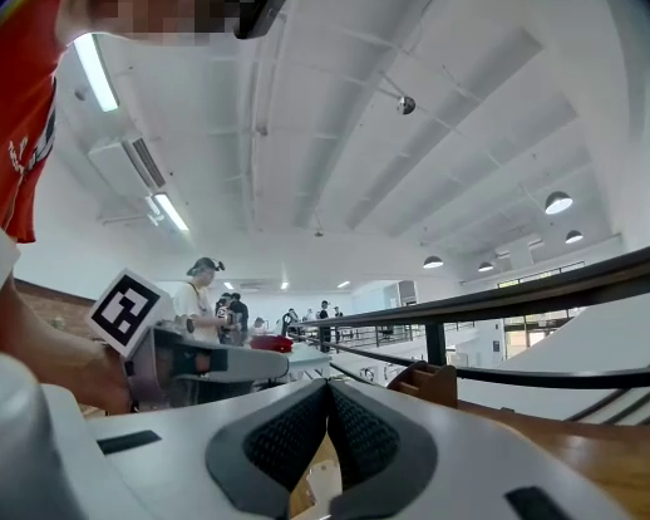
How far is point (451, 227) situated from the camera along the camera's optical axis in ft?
17.636

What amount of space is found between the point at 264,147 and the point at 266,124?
1.460 ft

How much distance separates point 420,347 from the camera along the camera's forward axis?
5314mm

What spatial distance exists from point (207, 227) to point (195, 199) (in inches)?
46.75

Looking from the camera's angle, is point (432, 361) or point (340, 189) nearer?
point (432, 361)

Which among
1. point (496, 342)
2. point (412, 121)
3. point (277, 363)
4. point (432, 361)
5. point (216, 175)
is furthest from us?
point (496, 342)

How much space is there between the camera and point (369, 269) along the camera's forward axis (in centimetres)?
555.9

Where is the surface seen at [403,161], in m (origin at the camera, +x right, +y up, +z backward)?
(1.522, 1.973, -3.402)

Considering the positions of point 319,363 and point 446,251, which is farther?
point 446,251

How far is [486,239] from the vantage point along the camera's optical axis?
5.342 meters

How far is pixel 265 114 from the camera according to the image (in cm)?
210.7

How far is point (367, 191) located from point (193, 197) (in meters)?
3.729

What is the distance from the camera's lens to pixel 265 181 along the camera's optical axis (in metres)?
3.489

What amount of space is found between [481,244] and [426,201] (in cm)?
329.4

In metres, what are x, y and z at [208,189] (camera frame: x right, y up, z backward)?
(-2.226, 1.402, -3.278)

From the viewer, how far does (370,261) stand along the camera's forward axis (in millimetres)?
5619

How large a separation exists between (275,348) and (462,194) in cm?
505.2

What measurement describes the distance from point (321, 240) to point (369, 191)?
1.854 m

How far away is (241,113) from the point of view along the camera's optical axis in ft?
6.596

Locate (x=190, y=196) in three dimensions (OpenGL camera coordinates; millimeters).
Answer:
(-2687, 1317, -3303)

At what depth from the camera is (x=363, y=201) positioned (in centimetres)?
462.0

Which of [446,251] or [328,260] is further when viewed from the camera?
[446,251]

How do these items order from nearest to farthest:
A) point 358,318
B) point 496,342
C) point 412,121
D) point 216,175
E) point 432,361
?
point 432,361 → point 358,318 → point 412,121 → point 216,175 → point 496,342
